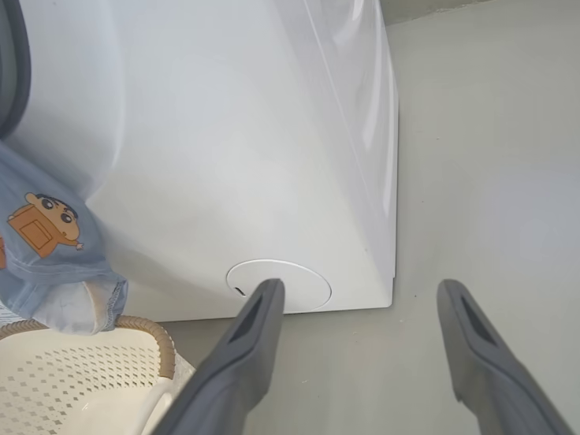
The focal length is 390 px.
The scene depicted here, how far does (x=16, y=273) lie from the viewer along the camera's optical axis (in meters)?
0.331

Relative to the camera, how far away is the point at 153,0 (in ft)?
0.623

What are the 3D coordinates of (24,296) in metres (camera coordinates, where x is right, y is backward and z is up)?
(-0.222, -0.348, -0.067)

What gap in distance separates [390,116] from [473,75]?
216 mm

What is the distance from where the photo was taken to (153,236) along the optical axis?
1.151 ft

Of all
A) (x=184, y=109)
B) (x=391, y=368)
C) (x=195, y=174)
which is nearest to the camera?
(x=184, y=109)

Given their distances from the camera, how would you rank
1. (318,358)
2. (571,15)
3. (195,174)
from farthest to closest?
(571,15) > (318,358) > (195,174)

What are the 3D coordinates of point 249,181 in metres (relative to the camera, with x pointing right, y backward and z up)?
(-0.027, -0.273, 0.025)

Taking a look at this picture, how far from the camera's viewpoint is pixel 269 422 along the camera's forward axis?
1.265ft

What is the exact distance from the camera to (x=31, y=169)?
31.2 cm

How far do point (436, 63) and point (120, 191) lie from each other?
585 millimetres

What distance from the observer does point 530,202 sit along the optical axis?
16.43 inches

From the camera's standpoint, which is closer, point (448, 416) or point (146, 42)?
point (146, 42)

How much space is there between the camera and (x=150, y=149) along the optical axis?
0.266 metres

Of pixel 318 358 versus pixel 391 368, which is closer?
pixel 391 368

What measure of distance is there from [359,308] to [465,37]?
0.570 metres

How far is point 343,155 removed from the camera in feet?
0.859

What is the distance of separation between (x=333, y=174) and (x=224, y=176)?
0.252 feet

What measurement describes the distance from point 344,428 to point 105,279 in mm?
255

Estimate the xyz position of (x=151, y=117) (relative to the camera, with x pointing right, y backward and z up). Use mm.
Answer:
(-82, -244, 60)

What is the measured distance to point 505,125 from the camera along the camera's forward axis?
1.666ft

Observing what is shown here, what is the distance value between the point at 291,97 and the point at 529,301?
0.309 metres

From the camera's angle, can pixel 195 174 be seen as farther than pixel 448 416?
No
